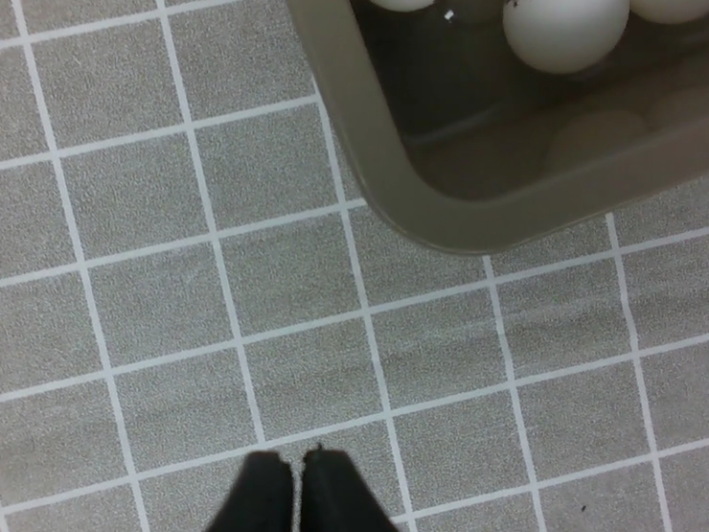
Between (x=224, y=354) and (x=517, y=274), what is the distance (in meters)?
0.110

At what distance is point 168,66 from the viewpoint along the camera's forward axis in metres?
0.297

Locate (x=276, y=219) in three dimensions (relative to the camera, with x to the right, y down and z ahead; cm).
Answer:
(-2.8, -1.6, 30.5)

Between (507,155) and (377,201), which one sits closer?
(377,201)

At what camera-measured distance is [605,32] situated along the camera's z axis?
0.284 m

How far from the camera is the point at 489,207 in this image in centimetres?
22.7

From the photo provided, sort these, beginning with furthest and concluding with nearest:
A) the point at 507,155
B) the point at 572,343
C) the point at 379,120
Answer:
the point at 572,343 > the point at 507,155 > the point at 379,120

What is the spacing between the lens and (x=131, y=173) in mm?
296

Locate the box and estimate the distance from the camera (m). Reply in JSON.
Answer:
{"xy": [429, 221], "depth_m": 0.224}

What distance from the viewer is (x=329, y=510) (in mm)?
96

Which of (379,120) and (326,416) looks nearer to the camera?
(379,120)

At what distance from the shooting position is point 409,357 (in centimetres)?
31.5

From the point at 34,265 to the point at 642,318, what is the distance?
22.0 cm

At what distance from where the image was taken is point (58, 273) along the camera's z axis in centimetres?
29.3

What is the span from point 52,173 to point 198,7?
0.251 ft

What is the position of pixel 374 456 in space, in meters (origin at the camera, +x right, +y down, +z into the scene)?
(0.007, 0.069, 0.314)

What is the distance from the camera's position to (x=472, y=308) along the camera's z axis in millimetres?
319

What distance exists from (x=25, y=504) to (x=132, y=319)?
7.5 centimetres
